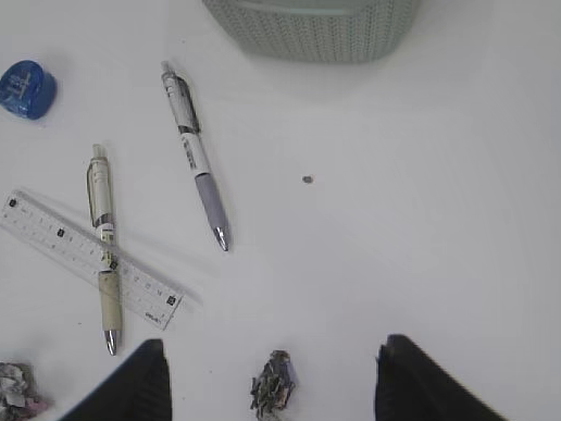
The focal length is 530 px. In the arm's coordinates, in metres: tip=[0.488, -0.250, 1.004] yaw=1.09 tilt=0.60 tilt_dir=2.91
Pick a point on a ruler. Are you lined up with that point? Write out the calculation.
Ruler: at (39, 227)
Going straight down, the gripper lands at: (322, 332)
Offset right in the picture ≈ -0.199 m
Offset up in the picture ≈ 0.076 m
Picture right, in the arm's axes = (cos(yaw), sin(yaw)) = (cos(1.09), sin(1.09)) = (0.462, 0.887)
Picture up, in the arm's axes = (-sin(yaw), cos(yaw)) = (-0.887, 0.462)
Move = offset right · picture right + offset up · picture up = -0.199 · (0.462, 0.887) + 0.076 · (-0.887, 0.462) = (-0.159, -0.141) m
Goal = tip + move = (0.488, -0.250) + (-0.159, -0.141) = (0.329, -0.391) m
Length of the move = √((-0.159)² + (-0.141)²) = 0.213 m
Lined up (within 0.02 m)? 0.213 ≥ 0.02, so no
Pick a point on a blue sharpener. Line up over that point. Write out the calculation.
Blue sharpener: at (25, 89)
Going straight down, the gripper lands at: (322, 332)
Offset right in the picture ≈ -0.212 m
Offset up in the picture ≈ 0.177 m
Picture right, in the arm's axes = (cos(yaw), sin(yaw)) = (cos(1.09), sin(1.09)) = (0.462, 0.887)
Picture up, in the arm's axes = (-sin(yaw), cos(yaw)) = (-0.887, 0.462)
Move = offset right · picture right + offset up · picture up = -0.212 · (0.462, 0.887) + 0.177 · (-0.887, 0.462) = (-0.255, -0.106) m
Goal = tip + move = (0.488, -0.250) + (-0.255, -0.106) = (0.233, -0.356) m
Length of the move = √((-0.255)² + (-0.106)²) = 0.276 m
Lined up to begin with (within 0.02 m)? 0.276 ≥ 0.02, so no
